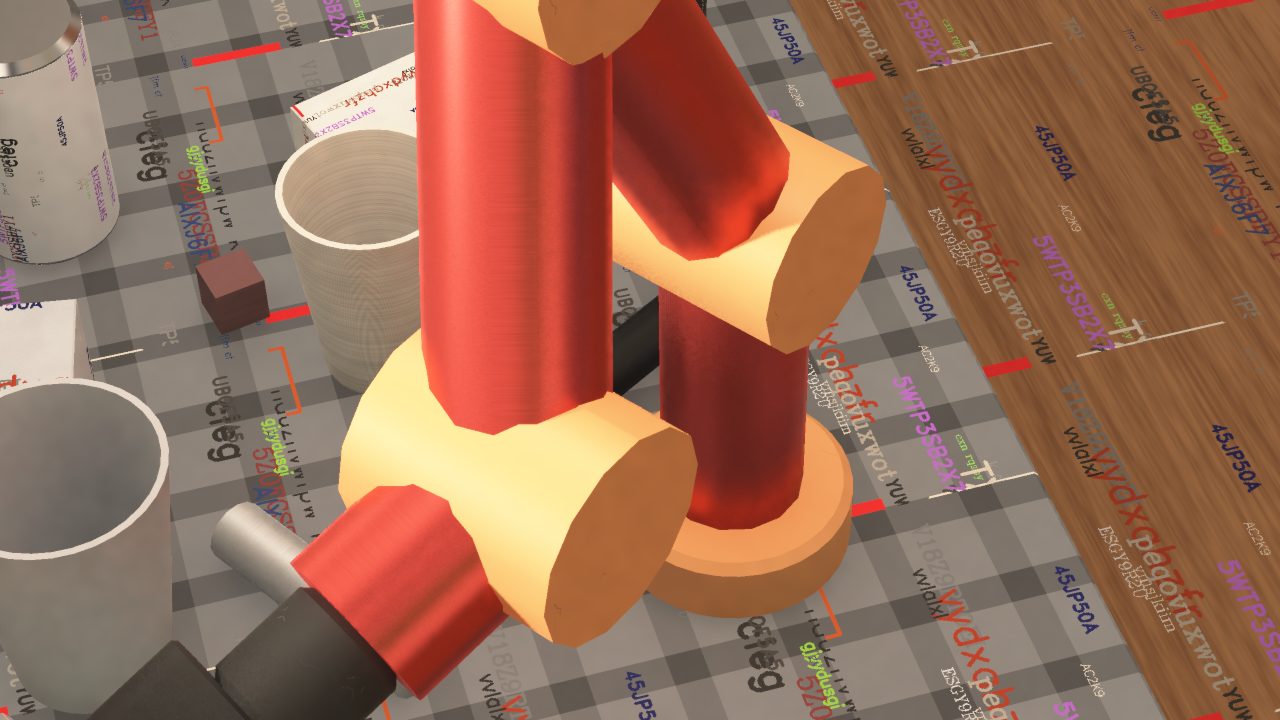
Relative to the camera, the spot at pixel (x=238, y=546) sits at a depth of 1.14 meters.
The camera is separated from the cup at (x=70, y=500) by 1.12 meters.
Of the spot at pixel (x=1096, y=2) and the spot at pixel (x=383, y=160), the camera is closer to the spot at pixel (x=383, y=160).
